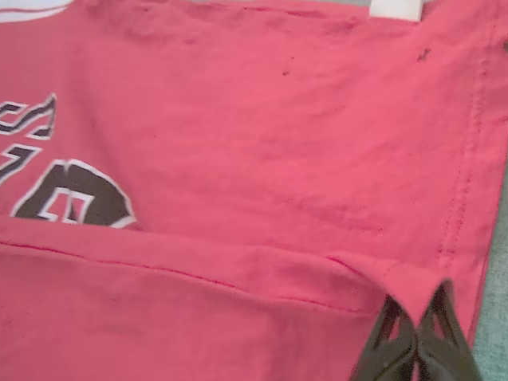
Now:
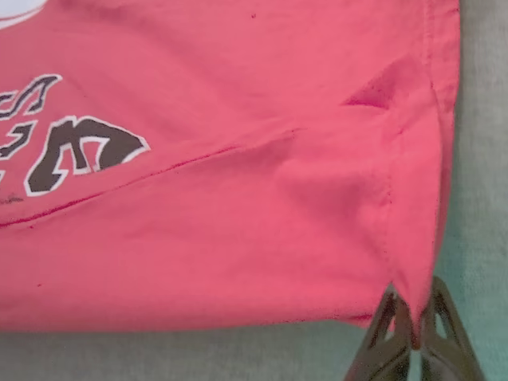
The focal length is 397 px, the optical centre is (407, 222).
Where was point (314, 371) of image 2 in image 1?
out of view
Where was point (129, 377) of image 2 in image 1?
out of view
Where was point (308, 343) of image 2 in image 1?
out of view
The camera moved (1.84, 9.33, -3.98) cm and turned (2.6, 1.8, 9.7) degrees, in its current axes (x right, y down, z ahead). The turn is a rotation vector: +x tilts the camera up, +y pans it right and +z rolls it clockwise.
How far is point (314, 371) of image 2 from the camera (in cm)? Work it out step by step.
In image 1: out of view, so can't triangulate
Depth by eye ≈ 13.8 cm
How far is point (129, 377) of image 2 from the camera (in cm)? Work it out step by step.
In image 1: out of view, so can't triangulate
Depth by eye ≈ 15.0 cm
